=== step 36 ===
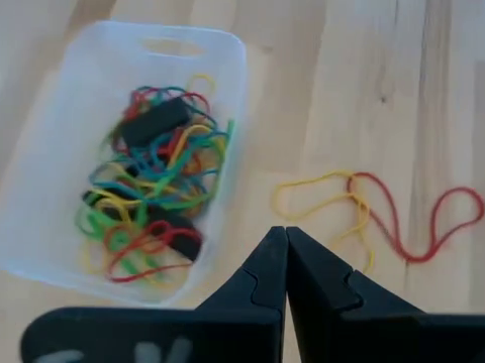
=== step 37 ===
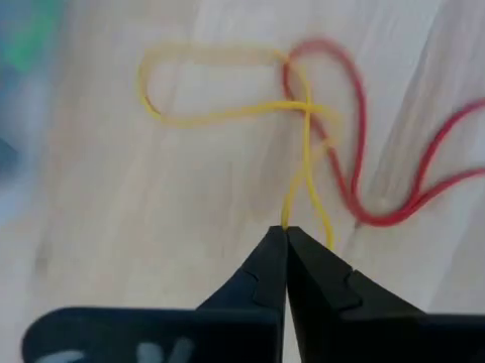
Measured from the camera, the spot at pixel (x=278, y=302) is 6 cm away.
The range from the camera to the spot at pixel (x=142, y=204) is 15 cm.
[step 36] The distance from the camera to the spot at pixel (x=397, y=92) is 30 cm.
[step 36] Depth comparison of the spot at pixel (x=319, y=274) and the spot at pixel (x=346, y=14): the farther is the spot at pixel (x=346, y=14).
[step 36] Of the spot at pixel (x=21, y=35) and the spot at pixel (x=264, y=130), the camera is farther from the spot at pixel (x=21, y=35).
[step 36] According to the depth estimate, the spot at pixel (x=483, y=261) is 25 cm from the camera.
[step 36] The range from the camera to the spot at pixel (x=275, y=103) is 31 cm.
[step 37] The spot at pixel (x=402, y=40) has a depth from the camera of 13 cm.
